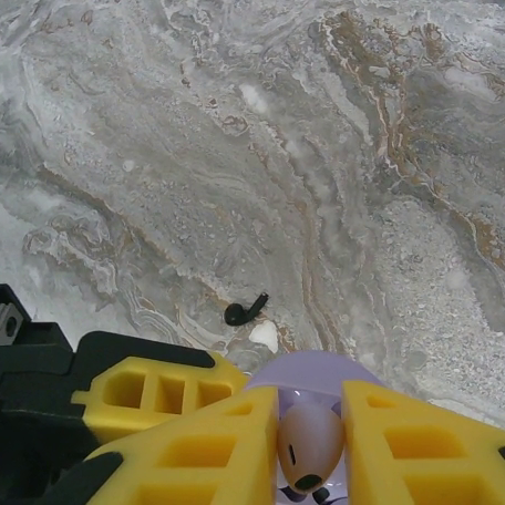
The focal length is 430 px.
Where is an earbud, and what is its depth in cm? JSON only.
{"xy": [238, 316], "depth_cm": 28.7}
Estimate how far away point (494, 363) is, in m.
0.250
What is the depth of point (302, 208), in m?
0.303
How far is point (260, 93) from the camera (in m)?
0.334
